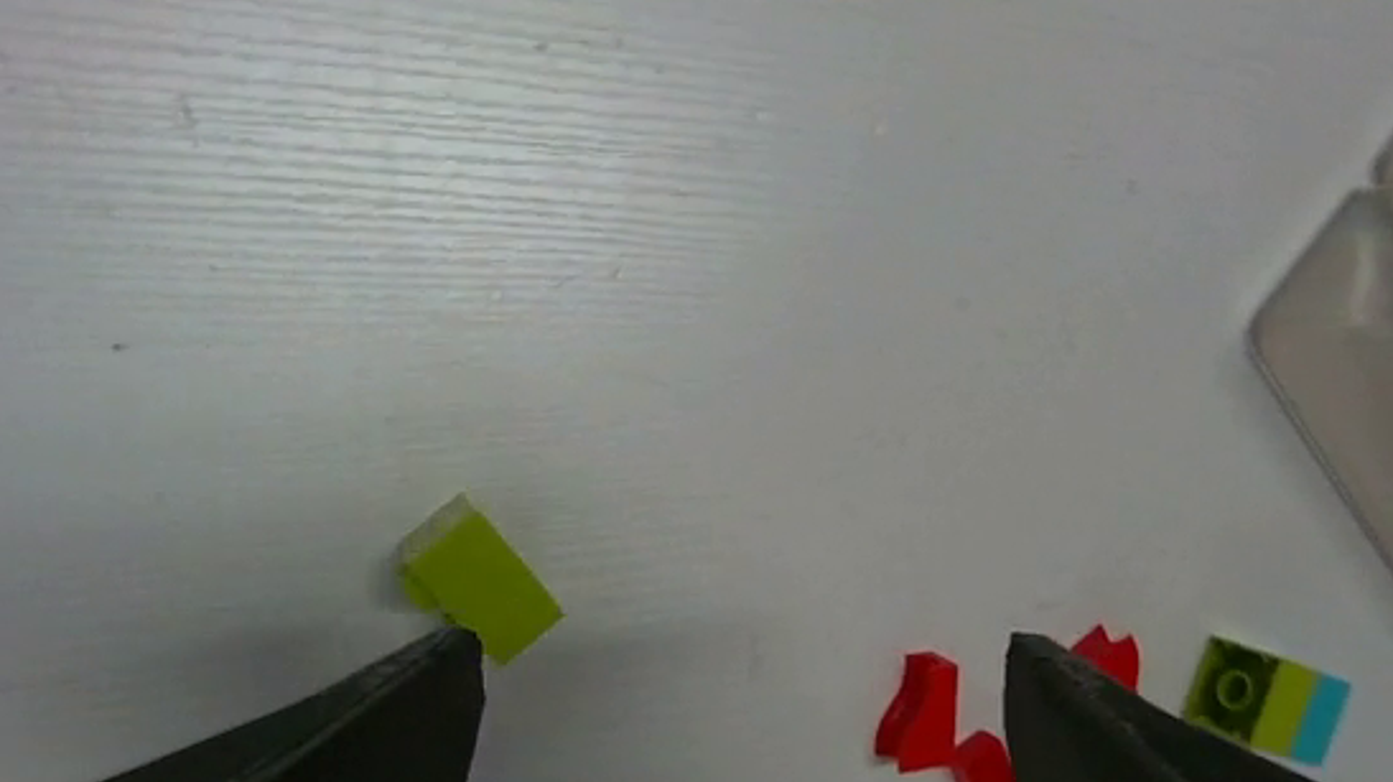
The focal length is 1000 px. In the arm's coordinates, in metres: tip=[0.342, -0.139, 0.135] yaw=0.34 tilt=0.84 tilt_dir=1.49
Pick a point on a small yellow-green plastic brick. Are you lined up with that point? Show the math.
Small yellow-green plastic brick: at (462, 569)
Going straight down, the gripper lands at: (560, 546)
Error right in the picture ≈ -0.028 m
Error up in the picture ≈ 0.001 m
Picture right, in the arm's axes = (cos(yaw), sin(yaw)) = (cos(0.34), sin(0.34)) = (0.943, 0.333)
Picture up, in the arm's axes = (-sin(yaw), cos(yaw)) = (-0.333, 0.943)
Move = error right * picture right + error up * picture up = -0.028 * (0.943, 0.333) + 0.001 * (-0.333, 0.943) = (-0.027, -0.008) m
Goal = tip + move = (0.342, -0.139) + (-0.027, -0.008) = (0.315, -0.147) m
Length of the move = sqrt((-0.027)^2 + (-0.008)^2) = 0.028 m
Lined up (within 0.02 m)? 0.028 >= 0.02, so no
